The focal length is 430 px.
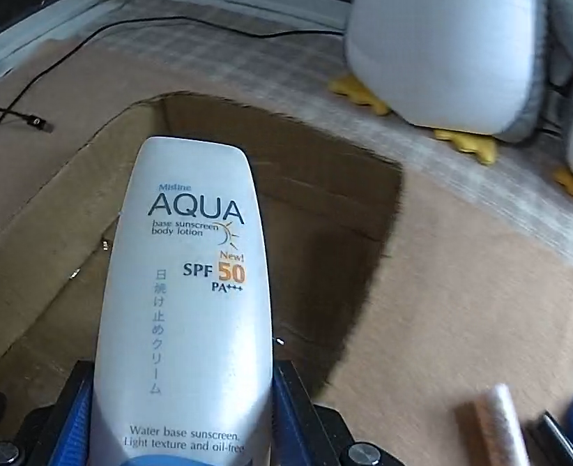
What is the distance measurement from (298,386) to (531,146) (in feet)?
1.18

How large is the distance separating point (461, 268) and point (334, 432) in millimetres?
205

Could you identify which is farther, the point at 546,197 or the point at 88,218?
the point at 546,197

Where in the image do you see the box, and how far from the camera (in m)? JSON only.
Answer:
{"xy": [362, 222], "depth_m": 0.260}

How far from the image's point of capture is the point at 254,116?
0.24 metres

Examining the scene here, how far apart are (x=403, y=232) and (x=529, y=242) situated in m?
0.10

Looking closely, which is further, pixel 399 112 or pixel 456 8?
pixel 399 112

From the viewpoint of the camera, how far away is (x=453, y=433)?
198mm

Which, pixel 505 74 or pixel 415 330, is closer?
pixel 415 330

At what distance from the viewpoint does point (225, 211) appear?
116 millimetres

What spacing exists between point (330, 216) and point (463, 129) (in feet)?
0.50

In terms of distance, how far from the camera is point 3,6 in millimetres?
403

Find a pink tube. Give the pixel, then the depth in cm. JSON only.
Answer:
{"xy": [505, 432], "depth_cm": 18.2}

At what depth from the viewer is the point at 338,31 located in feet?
1.45

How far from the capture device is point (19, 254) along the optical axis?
19.2 centimetres

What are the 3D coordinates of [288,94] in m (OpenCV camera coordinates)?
(0.005, -0.121, 0.366)

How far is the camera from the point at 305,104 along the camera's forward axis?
0.36 metres

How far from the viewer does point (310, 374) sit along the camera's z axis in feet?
0.69

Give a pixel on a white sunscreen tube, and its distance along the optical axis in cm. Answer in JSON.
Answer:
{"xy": [187, 306], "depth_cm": 9.9}

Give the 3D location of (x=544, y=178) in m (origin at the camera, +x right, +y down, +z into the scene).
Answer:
(0.229, -0.049, 0.326)
